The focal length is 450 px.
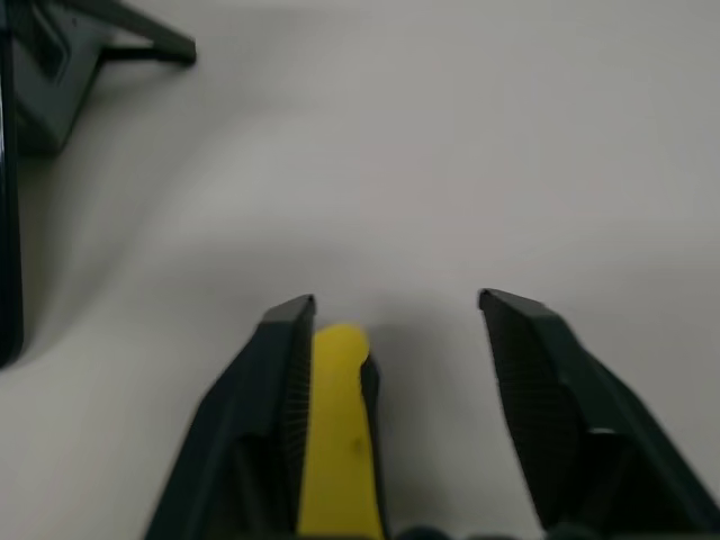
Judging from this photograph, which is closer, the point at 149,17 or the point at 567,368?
the point at 567,368

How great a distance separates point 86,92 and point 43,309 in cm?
9.3

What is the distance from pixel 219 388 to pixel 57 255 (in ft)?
0.425

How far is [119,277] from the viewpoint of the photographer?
15.7 cm

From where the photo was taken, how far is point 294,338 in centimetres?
7.6

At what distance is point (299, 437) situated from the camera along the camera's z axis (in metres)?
0.073

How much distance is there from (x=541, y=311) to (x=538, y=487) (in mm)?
30

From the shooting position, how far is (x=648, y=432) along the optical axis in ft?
0.210

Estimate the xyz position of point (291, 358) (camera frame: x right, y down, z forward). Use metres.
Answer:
(-0.010, 0.014, 0.072)

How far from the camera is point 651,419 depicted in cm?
6.5

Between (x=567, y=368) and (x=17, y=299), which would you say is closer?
(x=567, y=368)

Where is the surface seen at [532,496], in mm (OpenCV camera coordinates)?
(31, 40, 77)

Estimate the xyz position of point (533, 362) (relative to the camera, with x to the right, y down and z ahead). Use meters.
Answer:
(0.030, 0.016, 0.074)

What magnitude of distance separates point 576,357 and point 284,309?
0.053 metres

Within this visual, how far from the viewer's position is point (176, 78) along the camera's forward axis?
18.8 cm

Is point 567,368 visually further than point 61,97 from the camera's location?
No

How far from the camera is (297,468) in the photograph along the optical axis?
0.071m

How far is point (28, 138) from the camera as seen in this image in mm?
163

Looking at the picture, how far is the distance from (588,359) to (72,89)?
19.8 cm

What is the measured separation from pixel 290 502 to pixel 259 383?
0.020 meters

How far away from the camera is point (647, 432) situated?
6.4 centimetres
